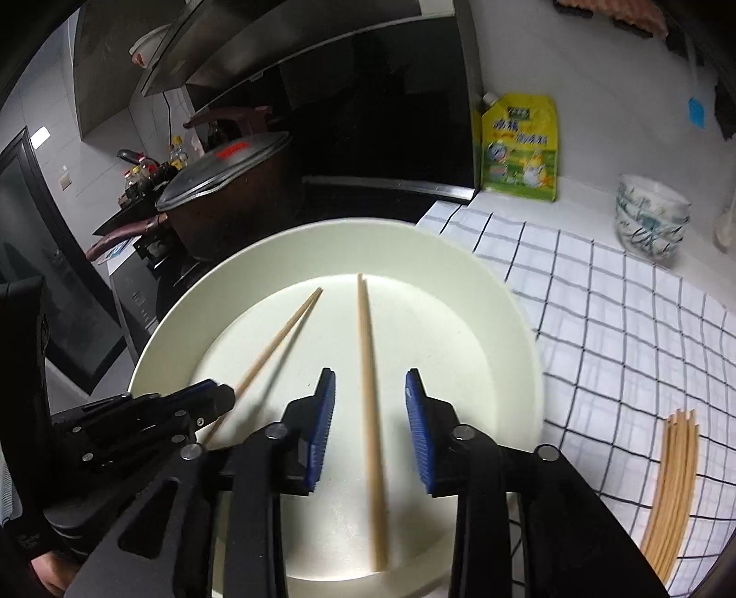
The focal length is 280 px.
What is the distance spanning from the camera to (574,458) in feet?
0.468

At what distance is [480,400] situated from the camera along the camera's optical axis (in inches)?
6.72

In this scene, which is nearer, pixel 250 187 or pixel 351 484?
pixel 351 484

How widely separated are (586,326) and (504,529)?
243mm

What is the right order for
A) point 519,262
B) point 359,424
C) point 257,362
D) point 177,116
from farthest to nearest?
point 177,116, point 519,262, point 257,362, point 359,424

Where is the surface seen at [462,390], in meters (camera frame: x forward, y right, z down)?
(0.179, 0.062, 0.052)

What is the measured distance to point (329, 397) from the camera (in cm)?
10.6

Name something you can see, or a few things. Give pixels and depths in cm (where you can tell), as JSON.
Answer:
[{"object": "pale green plate", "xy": [506, 350], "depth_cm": 15.6}, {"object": "checked cloth", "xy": [621, 322]}]

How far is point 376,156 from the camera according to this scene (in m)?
0.449

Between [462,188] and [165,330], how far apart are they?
1.448 ft

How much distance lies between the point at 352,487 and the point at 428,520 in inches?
1.99

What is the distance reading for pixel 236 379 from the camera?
0.721ft

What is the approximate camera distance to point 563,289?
240 millimetres

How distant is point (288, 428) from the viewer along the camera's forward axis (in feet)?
0.270

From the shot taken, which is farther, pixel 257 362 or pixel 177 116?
pixel 177 116

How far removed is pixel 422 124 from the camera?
0.357 metres

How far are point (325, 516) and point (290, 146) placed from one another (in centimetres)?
35.2

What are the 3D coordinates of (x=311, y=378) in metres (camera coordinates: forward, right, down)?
(0.208, -0.044, 0.049)
